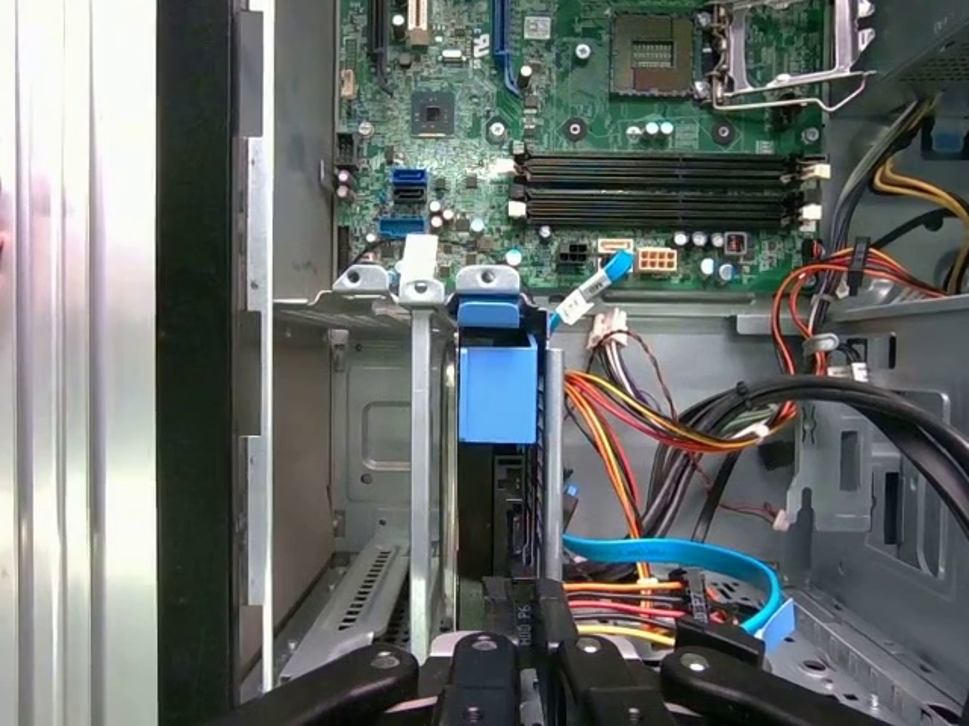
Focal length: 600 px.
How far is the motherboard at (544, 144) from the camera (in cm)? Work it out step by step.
Actual size ≈ 24.4 cm
Endpoints: (337, 142), (823, 147)
Apparent size = √((823 - 337)² + (147 - 142)²) = 486 px
Depth = focal length × actual size / apparent size = 600 × 24.4 / 486 = 30.1 cm
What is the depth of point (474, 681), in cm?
9.8
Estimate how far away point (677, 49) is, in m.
0.298
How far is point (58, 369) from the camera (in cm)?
32.3
